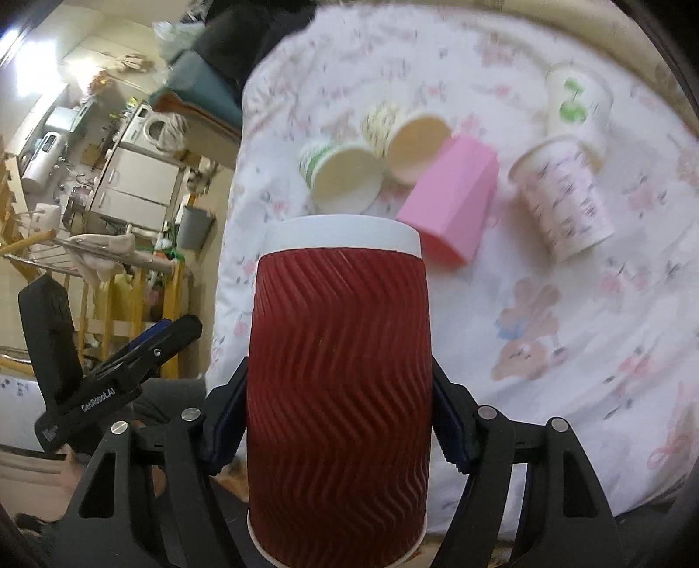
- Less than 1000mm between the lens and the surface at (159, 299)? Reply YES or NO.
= NO
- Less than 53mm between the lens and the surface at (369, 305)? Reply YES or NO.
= NO
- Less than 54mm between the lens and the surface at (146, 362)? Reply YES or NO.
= NO
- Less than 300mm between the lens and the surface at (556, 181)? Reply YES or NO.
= YES
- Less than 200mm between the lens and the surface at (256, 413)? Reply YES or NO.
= YES
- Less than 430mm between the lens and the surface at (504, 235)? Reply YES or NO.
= YES
